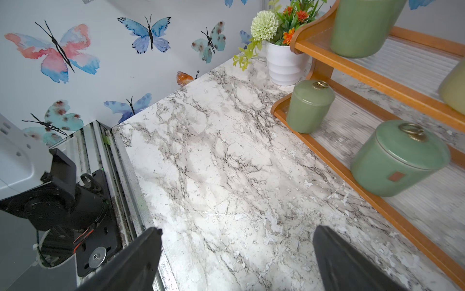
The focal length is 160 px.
Q1. How would the gripper need to translate, in its own coordinates, for its tips to touch the flower pot near (286, 64)?
A1. Right: 12.3 cm, then up: 7.4 cm, then forward: 38.4 cm.

Q2. Left or right: where is the sage green canister near (404, 153) relative to the jaws?
A2. Right.

Q3. In the direction the gripper is pointing, how far off is the sage green canister near (404, 153)?
A3. 12.1 cm.

